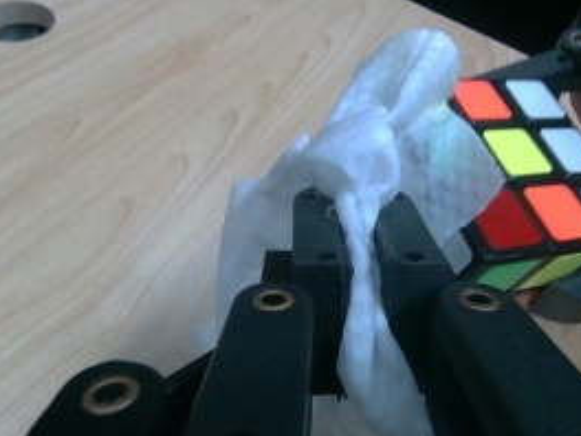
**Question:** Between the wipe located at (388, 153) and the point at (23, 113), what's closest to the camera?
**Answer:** the wipe located at (388, 153)

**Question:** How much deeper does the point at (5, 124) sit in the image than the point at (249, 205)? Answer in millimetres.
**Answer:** 142 mm

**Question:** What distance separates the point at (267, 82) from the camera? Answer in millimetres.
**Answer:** 323 mm

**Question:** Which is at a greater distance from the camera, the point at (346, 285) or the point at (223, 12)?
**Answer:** the point at (223, 12)

